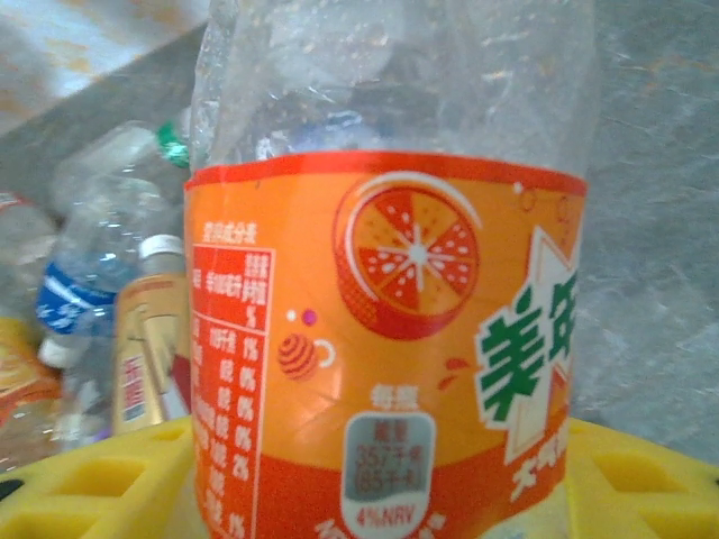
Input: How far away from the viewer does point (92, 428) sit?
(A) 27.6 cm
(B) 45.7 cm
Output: (A)
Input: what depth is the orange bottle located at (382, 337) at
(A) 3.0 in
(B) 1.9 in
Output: (B)
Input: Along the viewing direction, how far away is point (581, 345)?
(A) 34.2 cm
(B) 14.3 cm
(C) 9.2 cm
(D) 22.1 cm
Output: (D)
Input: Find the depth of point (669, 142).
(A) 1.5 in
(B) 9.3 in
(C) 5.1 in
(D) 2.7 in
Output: (B)
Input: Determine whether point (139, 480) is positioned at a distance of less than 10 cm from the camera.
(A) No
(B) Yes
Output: (B)
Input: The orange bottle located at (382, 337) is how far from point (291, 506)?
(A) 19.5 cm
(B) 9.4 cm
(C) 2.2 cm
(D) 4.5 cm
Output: (C)
